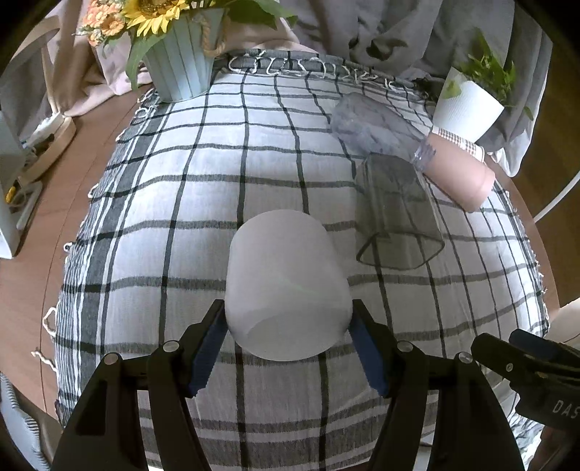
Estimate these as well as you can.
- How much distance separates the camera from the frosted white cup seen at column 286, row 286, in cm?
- Its depth is about 8.7 centimetres.
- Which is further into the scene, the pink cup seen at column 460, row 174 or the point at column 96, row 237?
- The pink cup seen at column 460, row 174 is the farther one.
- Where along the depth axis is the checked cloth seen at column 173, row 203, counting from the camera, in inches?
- Estimated at 7.4 inches.
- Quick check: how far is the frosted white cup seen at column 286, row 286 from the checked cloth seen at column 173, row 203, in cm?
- Best guess: 15.8 centimetres.
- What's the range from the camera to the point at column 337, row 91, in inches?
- 13.8 inches from the camera.
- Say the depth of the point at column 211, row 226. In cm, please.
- 18.4 centimetres.
